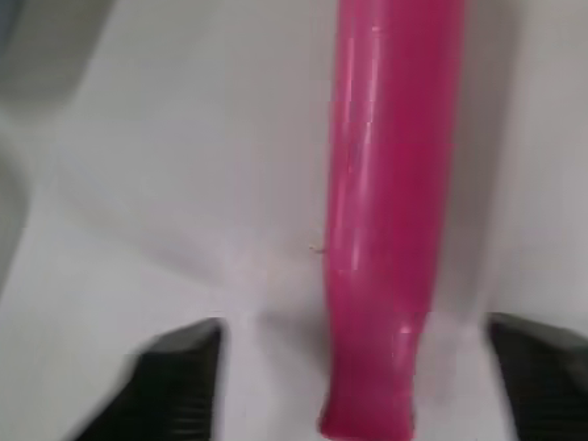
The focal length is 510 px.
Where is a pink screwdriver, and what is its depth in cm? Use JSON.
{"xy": [395, 173], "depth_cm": 9.0}
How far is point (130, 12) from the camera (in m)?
0.095
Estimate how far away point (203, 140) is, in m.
0.099
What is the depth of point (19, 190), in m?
0.107
